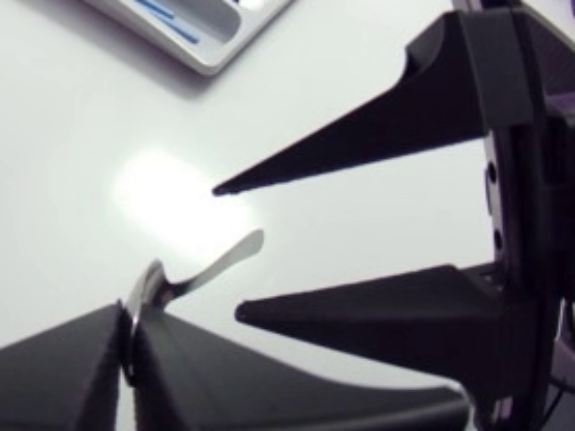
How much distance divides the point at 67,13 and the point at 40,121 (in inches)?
5.07

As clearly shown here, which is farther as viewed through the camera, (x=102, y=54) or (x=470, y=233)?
(x=470, y=233)

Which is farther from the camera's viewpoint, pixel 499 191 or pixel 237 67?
pixel 237 67

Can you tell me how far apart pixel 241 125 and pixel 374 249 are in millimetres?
153

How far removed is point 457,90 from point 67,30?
0.368m

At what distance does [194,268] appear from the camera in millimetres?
319

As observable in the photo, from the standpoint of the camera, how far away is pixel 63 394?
0.150 ft

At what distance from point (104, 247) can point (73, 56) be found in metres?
0.175

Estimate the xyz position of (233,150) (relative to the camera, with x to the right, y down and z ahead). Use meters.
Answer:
(-0.043, -0.052, 0.375)

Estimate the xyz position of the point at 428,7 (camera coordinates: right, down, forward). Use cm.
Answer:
(23.3, -29.8, 64.1)

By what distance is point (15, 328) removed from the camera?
249mm

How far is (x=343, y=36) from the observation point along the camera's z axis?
1.667 ft

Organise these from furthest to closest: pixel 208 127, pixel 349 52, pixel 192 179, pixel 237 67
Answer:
pixel 349 52 → pixel 237 67 → pixel 208 127 → pixel 192 179

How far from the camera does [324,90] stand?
452mm

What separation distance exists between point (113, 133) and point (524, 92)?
300 mm

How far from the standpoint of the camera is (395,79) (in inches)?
20.23

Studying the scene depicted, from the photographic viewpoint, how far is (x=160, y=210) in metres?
0.326

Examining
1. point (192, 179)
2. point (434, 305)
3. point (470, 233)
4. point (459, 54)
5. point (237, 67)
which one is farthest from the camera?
point (470, 233)

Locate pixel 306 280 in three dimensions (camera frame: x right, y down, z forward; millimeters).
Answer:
(15, 49, 354)

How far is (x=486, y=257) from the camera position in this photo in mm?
456

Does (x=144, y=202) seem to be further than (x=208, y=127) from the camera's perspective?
No

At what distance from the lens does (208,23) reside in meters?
0.420

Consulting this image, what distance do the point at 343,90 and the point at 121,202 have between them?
0.258 meters
